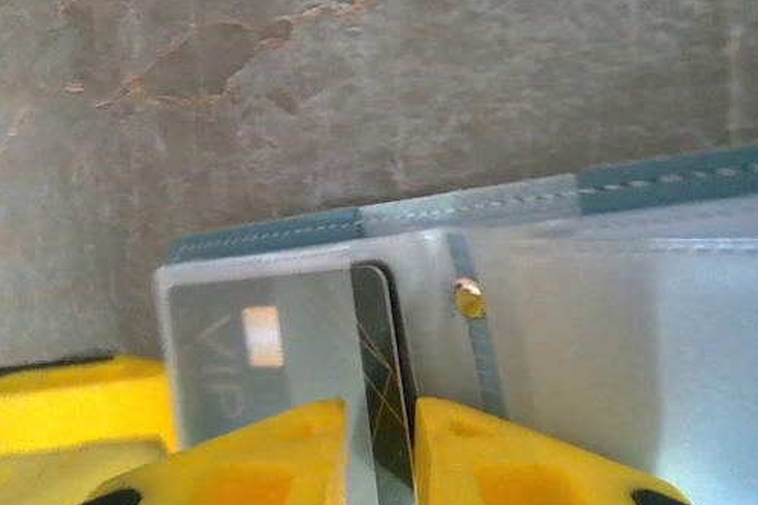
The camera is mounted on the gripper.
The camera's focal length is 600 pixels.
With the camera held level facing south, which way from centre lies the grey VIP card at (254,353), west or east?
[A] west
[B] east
B
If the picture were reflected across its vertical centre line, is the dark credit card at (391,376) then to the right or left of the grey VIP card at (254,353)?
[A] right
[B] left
B
